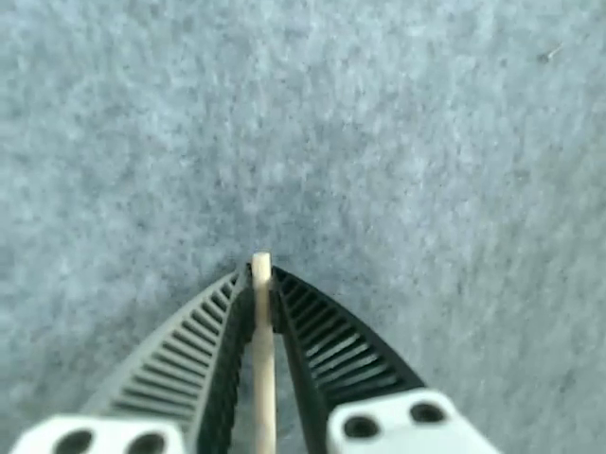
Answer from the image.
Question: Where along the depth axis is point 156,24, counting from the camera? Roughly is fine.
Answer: Somewhere near 9 centimetres.

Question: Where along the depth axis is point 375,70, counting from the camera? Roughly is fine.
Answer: Somewhere near 11 centimetres.

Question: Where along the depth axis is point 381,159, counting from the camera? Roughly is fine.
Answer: Somewhere near 12 centimetres.

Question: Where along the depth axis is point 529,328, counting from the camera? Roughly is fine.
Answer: Somewhere near 16 centimetres.

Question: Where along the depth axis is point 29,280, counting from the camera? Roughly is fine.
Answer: Somewhere near 10 centimetres.

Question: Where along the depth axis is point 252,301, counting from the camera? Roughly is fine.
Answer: Somewhere near 11 centimetres.

